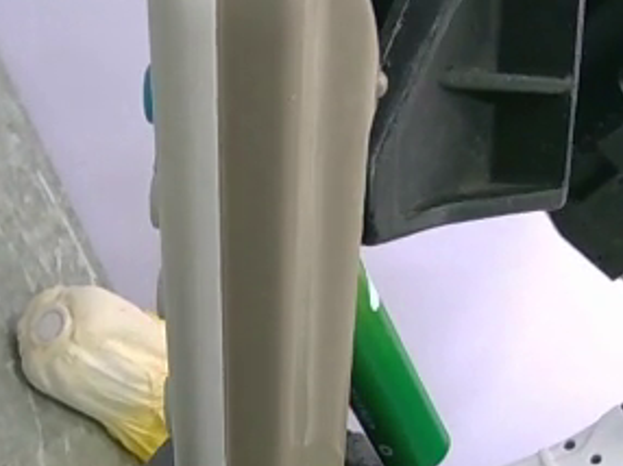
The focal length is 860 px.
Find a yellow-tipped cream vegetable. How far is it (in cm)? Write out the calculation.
Position in the image: (92, 351)
Edges: (74, 406), (139, 310)
Apparent size = √((139 - 74)² + (406 - 310)²) = 116 px
True size ≈ 7.6 cm
Distance = focal length · true size / apparent size = 860 · 7.6 / 116 = 56.3 cm
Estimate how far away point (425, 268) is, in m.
0.779
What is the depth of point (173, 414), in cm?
9.6
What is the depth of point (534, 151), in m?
0.172
